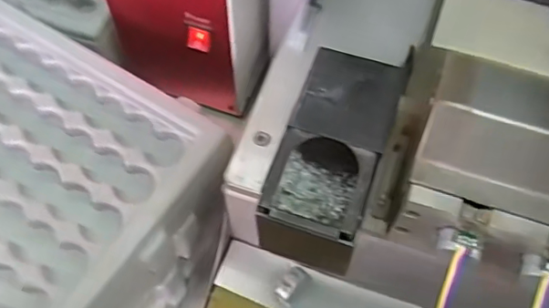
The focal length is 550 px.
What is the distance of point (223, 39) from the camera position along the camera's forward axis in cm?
46.0

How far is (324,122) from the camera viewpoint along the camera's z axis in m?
0.311

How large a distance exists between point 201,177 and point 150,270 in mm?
75

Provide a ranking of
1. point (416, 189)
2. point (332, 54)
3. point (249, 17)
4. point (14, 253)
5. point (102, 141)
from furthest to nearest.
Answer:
point (249, 17)
point (102, 141)
point (14, 253)
point (332, 54)
point (416, 189)

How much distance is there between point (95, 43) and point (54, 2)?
8.9 centimetres

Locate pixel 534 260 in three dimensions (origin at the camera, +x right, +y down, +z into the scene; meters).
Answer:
(0.134, 0.055, 0.284)

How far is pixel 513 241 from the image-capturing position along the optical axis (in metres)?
0.284

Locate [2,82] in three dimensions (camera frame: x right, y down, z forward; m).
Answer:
(-0.221, -0.058, 0.446)

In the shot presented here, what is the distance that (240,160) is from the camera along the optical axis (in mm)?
362

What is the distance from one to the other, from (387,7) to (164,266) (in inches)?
10.56

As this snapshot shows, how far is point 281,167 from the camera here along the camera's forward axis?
0.989 ft

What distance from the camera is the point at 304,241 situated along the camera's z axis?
49.8 cm

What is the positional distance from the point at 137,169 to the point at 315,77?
0.553 ft

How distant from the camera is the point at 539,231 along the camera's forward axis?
27.5 cm

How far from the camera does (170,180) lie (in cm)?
39.5

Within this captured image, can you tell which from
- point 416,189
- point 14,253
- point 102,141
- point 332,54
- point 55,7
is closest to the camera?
point 416,189

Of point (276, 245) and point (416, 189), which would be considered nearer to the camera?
point (416, 189)

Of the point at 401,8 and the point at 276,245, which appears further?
the point at 276,245

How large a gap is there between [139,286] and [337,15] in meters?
0.254

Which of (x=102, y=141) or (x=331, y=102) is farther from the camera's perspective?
(x=102, y=141)

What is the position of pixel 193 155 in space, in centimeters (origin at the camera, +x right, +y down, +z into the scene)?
(-5.9, 0.1, 40.0)

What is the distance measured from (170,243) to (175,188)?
0.046 m

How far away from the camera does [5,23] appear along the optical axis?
18.48 inches
